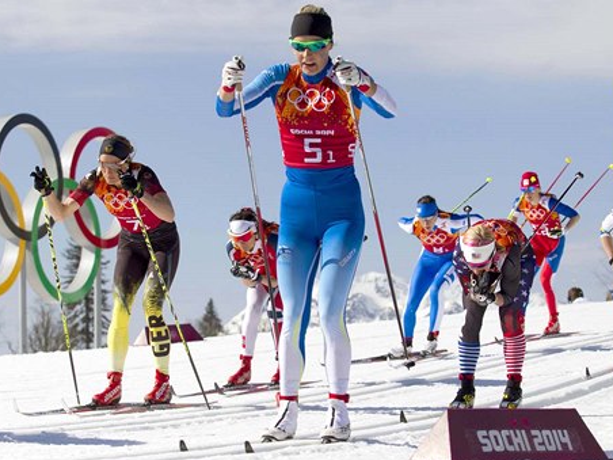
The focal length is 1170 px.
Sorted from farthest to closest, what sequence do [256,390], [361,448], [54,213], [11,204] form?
[11,204], [256,390], [54,213], [361,448]

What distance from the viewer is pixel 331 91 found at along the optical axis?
7487 mm

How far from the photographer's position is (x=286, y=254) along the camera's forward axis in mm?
7392

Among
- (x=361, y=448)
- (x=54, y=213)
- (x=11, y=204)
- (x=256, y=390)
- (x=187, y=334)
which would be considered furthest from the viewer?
(x=11, y=204)

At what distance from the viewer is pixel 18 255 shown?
94.3 ft

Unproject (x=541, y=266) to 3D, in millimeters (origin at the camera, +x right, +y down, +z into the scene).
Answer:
(3456, 538, 17164)

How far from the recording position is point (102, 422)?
353 inches

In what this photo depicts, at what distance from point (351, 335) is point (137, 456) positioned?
1357 cm

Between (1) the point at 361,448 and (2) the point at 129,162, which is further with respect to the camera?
(2) the point at 129,162

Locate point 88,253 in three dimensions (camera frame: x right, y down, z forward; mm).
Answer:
(-6011, 637, 32355)

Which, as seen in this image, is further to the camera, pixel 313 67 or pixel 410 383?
pixel 410 383

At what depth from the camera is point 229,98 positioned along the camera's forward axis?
7.63 metres

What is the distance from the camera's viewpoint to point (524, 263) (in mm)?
9348

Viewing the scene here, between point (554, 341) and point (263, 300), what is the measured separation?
5.60 meters

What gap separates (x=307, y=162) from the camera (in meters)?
7.44

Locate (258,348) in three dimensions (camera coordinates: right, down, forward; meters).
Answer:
(-0.75, 1.85, 18.30)

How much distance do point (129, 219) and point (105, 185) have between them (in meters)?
0.37

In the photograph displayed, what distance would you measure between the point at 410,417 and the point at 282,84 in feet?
9.66

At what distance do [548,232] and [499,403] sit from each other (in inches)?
275

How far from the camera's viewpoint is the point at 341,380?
734 centimetres

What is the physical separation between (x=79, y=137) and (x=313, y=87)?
2346 cm

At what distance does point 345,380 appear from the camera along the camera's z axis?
7.35 m
